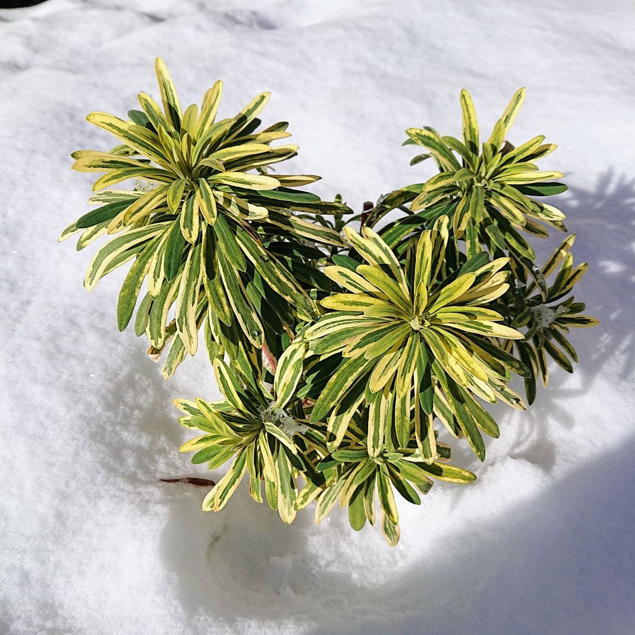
**Question:** which one is more distant the variegated euphorbia plant near (330, 299) or the surface at (440, 499)
**Answer:** the surface at (440, 499)

**Question:** Tell me which of the surface at (601, 345) and the leaf rosette near (483, 183) is more distant from the lens.
**Answer:** the surface at (601, 345)

**Question:** So is the melting ice clump near (546, 314) further from the camera than 50 inches, would you say?
**Answer:** no

**Question:** 50 inches — is the surface at (600, 398) closer than that to the camera?
**Answer:** yes

